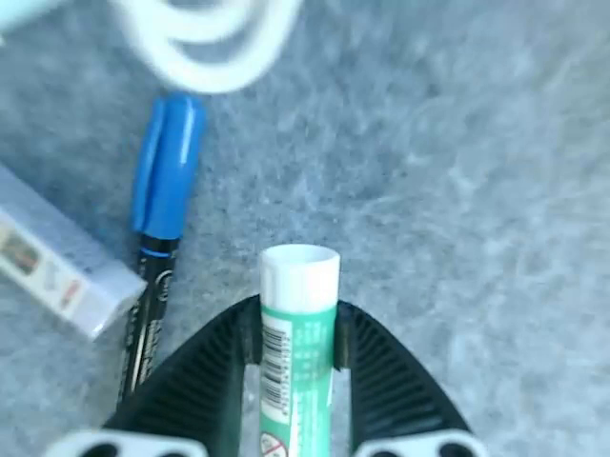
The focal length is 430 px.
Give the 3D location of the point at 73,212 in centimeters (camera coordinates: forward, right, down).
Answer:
(13.2, -7.4, -0.5)

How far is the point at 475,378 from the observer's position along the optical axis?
15.5 centimetres

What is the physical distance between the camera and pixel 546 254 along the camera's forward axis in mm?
143

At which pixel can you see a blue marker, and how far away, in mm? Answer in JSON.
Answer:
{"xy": [166, 171], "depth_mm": 121}

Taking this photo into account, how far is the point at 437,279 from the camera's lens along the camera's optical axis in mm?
143

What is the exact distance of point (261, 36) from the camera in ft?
0.391

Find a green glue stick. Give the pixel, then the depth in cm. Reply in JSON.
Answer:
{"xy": [299, 285], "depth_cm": 10.8}

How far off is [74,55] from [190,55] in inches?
1.24

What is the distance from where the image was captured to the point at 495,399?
159 millimetres

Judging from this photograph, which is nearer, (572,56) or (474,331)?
(572,56)

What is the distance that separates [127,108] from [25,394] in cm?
10.6

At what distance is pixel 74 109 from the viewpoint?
0.123 m

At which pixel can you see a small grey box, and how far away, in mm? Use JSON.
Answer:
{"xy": [58, 258], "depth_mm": 113}

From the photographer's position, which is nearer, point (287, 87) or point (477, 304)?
point (287, 87)

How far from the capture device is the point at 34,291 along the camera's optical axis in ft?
0.381

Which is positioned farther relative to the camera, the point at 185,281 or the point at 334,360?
the point at 185,281

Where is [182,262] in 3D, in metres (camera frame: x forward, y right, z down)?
(0.138, -0.043, 0.011)

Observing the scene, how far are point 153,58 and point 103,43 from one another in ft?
0.045

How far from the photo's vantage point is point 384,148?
0.426 feet

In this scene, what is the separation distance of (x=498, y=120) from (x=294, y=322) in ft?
0.280
